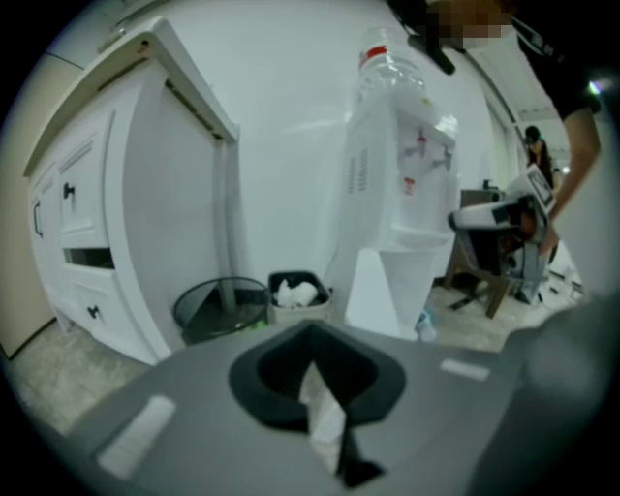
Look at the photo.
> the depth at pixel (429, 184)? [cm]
About 32.4 centimetres.
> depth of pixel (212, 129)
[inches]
About 13.7 inches.
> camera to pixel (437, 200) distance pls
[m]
About 0.339 metres.
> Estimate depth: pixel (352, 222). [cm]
About 48.2 centimetres.
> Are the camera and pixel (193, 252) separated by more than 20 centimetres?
Yep.
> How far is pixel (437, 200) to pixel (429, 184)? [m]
About 0.055 metres.
